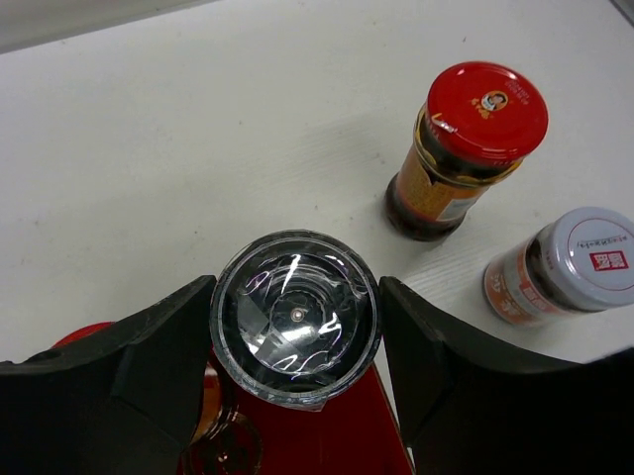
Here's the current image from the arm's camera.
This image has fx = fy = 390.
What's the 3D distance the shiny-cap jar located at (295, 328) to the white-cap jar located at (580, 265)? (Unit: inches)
7.2

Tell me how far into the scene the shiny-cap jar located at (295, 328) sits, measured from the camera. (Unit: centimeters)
13.6

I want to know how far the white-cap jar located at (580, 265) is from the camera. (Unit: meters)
0.220

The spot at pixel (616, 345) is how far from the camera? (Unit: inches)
11.7

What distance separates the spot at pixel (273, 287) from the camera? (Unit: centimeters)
14.1

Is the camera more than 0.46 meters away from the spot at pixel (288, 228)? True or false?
False.

